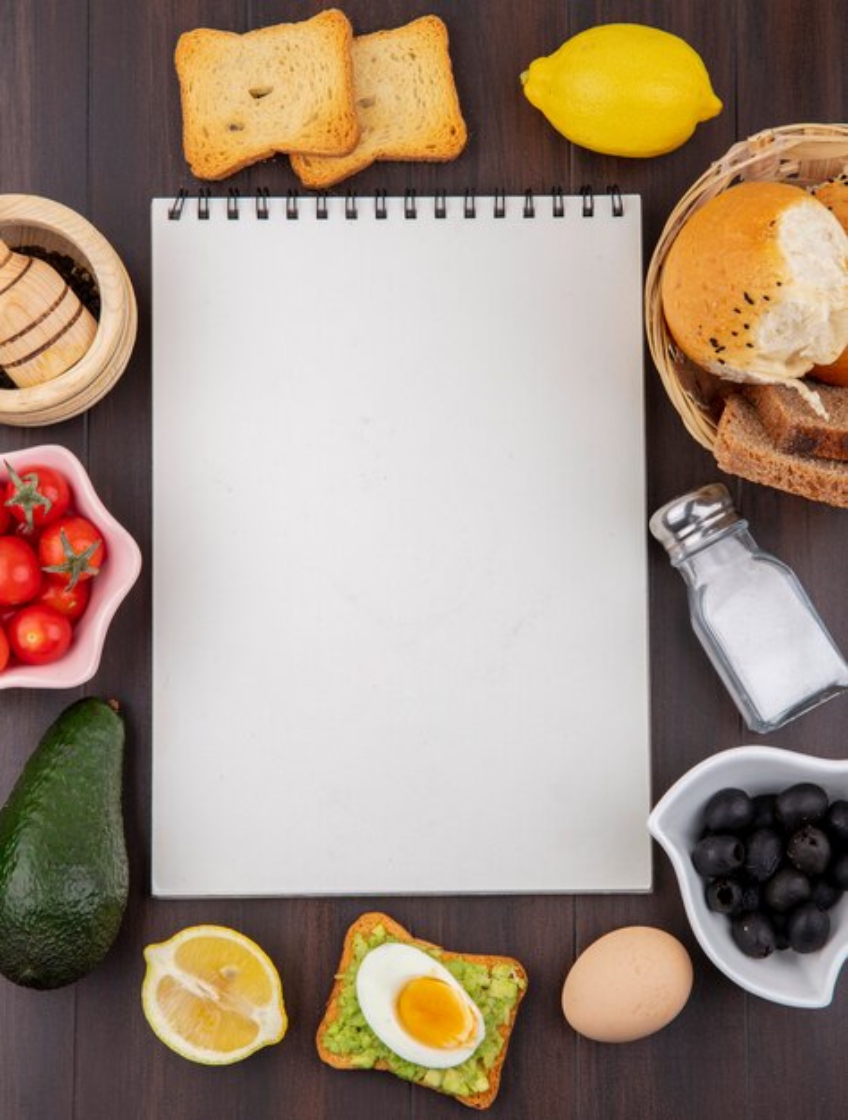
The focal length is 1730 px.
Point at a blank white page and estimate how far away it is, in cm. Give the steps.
Pixel: (399, 551)
Opposite edges: (394, 203), (405, 890)
Span in the image = sqrt((405 - 394)**2 + (890 - 203)**2) = 687 px
Physical span ~ 29.9 cm
Distance from the camera = focal length * physical span / span in the image = 1730 * 29.9 / 687 = 75.3 cm
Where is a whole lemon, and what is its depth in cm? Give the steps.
Pixel: (623, 90)
Opposite edges: (523, 83), (718, 99)
Span in the image = sqrt((718 - 523)**2 + (99 - 83)**2) = 196 px
Physical span ~ 8.1 cm
Distance from the camera = focal length * physical span / span in the image = 1730 * 8.1 / 196 = 71.5 cm
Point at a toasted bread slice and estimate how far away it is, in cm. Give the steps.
Pixel: (417, 1074)
Opposite edges: (337, 977), (507, 1047)
Span in the image = sqrt((507 - 337)**2 + (1047 - 977)**2) = 184 px
Physical span ~ 7.8 cm
Distance from the camera = focal length * physical span / span in the image = 1730 * 7.8 / 184 = 73.3 cm
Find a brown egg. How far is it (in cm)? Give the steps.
Pixel: (627, 984)
Opposite edges: (568, 1018), (686, 950)
Span in the image = sqrt((686 - 568)**2 + (1018 - 950)**2) = 136 px
Physical span ~ 5.7 cm
Distance from the camera = focal length * physical span / span in the image = 1730 * 5.7 / 136 = 72.5 cm
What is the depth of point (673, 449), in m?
0.758
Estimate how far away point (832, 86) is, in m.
0.763
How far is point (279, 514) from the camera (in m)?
0.753
